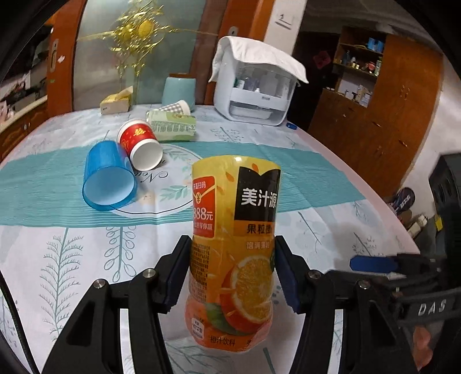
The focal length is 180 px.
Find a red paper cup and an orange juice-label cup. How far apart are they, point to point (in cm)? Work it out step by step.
Red paper cup: at (141, 143), depth ≈ 22.6 cm
Orange juice-label cup: at (234, 236), depth ≈ 8.9 cm
Offset in the image plane ≈ 16.2 cm
Depth offset = 22.6 - 8.9 = 13.7 cm
Straight-line distance = sqrt(offset in the image plane^2 + depth offset^2) = sqrt(16.2^2 + 13.7^2) = 21.2 cm
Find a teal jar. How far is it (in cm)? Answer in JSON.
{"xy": [179, 90], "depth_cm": 46.5}
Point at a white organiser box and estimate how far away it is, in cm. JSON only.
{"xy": [255, 94], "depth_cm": 49.1}
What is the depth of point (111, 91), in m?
0.505
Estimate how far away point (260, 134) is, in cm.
50.5
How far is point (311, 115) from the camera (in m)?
2.003
